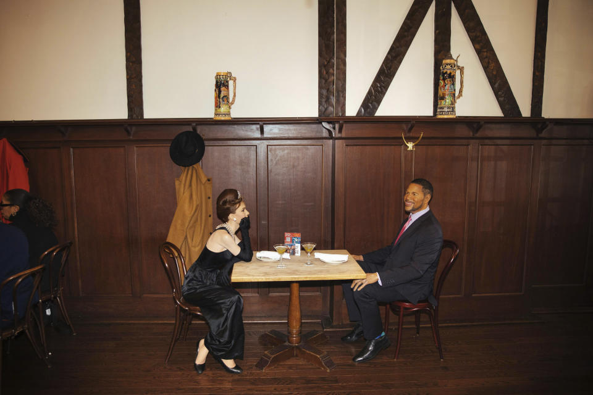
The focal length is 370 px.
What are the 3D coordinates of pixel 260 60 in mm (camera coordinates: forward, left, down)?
(3805, 376, -1429)

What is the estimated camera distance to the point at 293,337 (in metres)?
3.21

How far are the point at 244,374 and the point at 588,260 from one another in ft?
12.8

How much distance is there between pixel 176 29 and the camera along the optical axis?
12.3 feet

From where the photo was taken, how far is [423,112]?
12.8 ft

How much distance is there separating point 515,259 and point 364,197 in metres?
1.82

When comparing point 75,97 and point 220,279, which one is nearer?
point 220,279

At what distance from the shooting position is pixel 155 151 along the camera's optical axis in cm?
379

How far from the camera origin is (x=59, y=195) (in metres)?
3.85

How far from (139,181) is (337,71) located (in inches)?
92.9

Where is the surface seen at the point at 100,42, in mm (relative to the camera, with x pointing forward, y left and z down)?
(3791, 2031, -1603)

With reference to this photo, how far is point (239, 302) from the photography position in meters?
2.92

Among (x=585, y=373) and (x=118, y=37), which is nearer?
(x=585, y=373)

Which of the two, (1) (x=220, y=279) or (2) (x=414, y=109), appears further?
(2) (x=414, y=109)

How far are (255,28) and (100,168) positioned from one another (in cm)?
216

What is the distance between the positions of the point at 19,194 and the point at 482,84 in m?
4.67

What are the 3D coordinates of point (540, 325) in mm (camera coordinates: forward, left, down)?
(3842, -2558, 1345)

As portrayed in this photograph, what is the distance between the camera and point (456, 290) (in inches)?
156

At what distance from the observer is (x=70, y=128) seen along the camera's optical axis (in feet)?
12.3

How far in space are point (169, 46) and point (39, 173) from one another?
1.89 m

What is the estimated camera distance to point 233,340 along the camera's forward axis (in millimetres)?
2889
